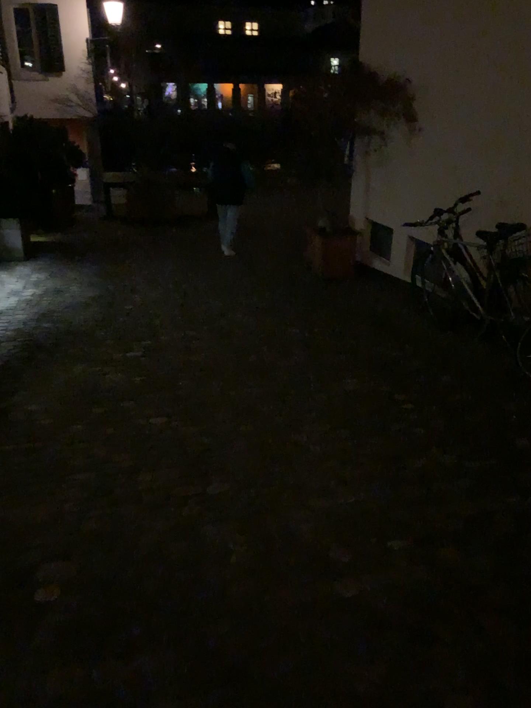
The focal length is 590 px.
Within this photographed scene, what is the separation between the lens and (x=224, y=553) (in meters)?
2.13

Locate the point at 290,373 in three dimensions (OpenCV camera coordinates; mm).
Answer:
(177, 185, 3996)

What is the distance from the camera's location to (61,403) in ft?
11.2

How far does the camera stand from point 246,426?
3170mm

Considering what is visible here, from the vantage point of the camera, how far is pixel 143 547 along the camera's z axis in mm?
2154

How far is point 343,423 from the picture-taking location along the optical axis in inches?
128

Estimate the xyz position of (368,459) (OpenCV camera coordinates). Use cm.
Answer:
(50, 55, 285)

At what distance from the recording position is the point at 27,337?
465cm

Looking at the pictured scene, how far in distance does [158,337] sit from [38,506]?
2438 mm

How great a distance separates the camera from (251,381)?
12.5 feet

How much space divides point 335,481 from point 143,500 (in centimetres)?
84

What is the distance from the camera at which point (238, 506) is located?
2.43 m

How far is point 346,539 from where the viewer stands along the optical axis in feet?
7.31

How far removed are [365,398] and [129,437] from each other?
4.72 feet

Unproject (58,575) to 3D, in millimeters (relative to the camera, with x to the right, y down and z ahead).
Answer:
(-704, 781, 2004)
